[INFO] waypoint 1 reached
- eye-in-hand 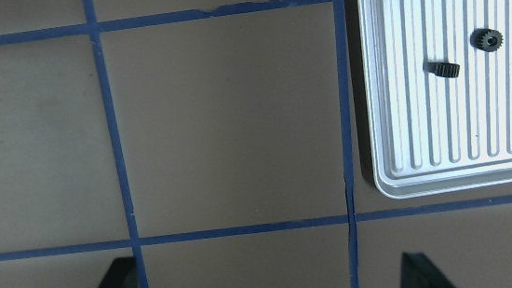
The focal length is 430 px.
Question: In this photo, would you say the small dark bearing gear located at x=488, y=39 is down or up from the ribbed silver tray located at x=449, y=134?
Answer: up

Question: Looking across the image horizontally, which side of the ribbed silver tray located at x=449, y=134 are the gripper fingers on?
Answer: left

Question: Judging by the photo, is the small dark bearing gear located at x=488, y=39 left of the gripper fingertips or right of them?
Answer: right

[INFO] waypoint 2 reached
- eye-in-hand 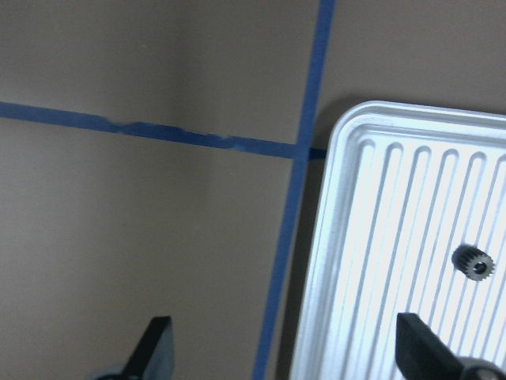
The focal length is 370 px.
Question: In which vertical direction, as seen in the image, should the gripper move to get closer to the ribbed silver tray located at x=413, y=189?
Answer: up

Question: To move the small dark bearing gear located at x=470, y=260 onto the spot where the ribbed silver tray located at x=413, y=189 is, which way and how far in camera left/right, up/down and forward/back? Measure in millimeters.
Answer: 40 to the left; 50 up; 0 back

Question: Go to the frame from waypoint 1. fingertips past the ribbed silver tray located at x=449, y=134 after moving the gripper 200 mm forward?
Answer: No.

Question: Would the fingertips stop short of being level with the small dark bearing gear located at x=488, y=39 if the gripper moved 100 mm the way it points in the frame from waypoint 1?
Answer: Yes.

